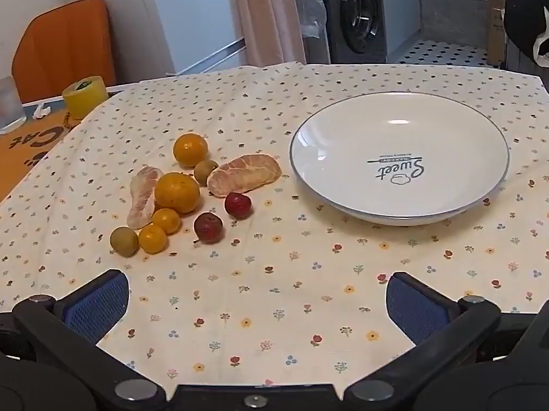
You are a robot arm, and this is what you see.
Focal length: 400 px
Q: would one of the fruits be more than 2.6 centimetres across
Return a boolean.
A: True
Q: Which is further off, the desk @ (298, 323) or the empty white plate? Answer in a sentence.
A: The empty white plate is more distant.
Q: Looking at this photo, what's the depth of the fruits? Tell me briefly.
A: Maybe 36.9 centimetres.
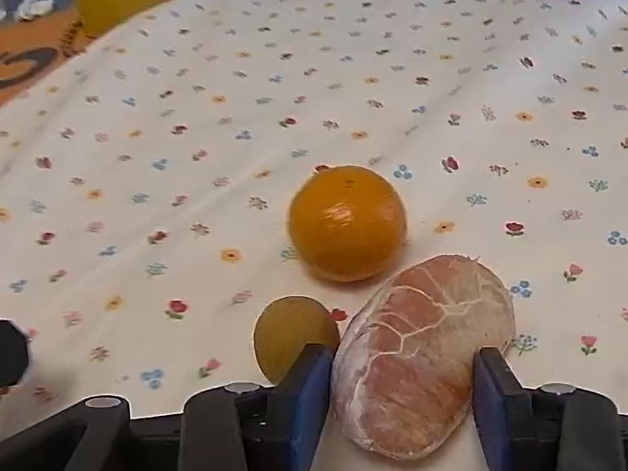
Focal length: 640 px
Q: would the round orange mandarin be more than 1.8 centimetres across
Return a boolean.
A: True
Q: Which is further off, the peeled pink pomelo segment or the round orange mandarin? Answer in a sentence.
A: The round orange mandarin is more distant.
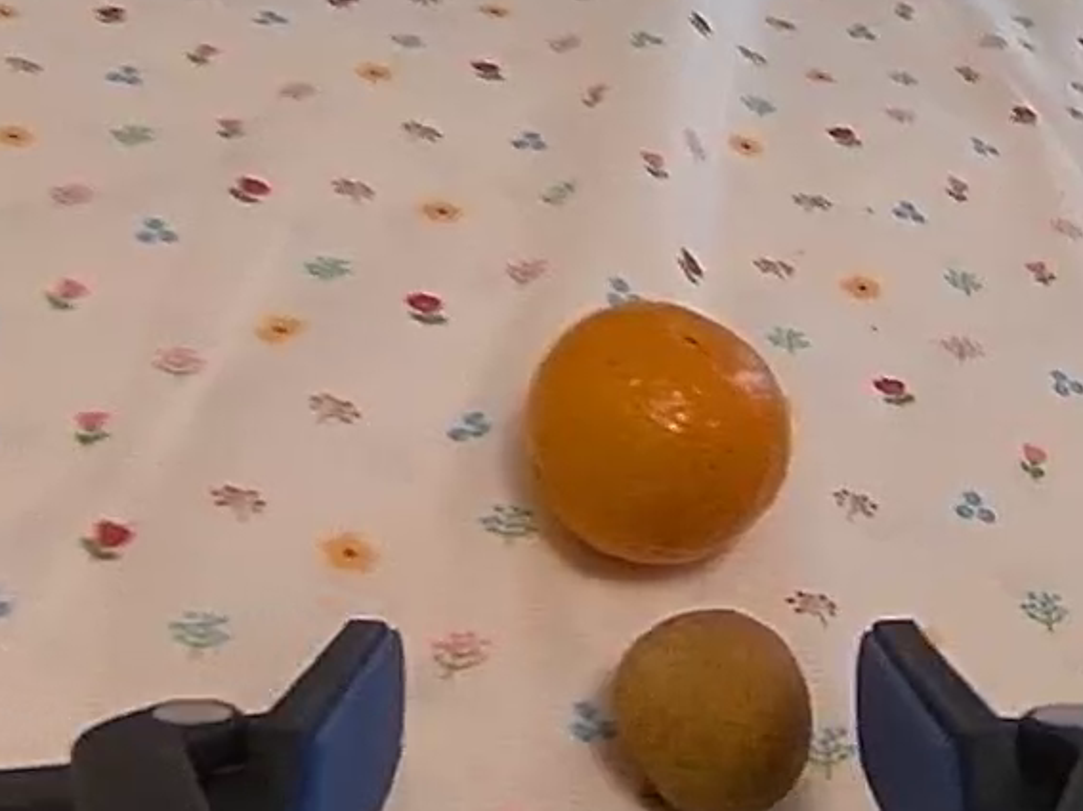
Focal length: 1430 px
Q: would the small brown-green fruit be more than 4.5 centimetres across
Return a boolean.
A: False
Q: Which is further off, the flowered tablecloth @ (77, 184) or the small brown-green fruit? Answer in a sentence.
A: The flowered tablecloth is more distant.
